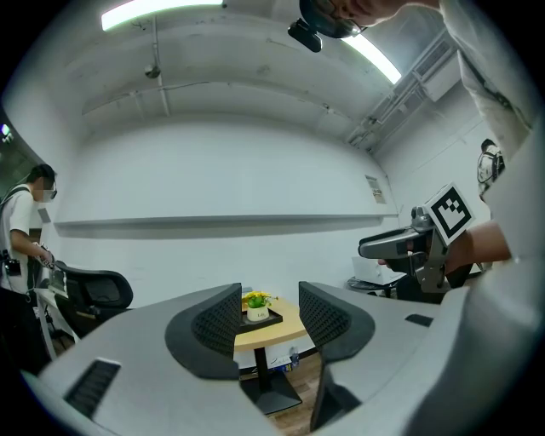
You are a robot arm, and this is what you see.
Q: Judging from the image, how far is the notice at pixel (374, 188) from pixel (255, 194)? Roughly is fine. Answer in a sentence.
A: My estimate is 7 feet.
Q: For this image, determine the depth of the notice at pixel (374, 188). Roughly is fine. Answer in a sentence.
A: The camera is 6 feet from the notice at pixel (374, 188).
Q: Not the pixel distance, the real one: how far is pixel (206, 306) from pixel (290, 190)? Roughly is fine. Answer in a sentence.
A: I'd say 4 feet.
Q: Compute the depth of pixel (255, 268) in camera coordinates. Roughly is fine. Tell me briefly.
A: About 4 feet.
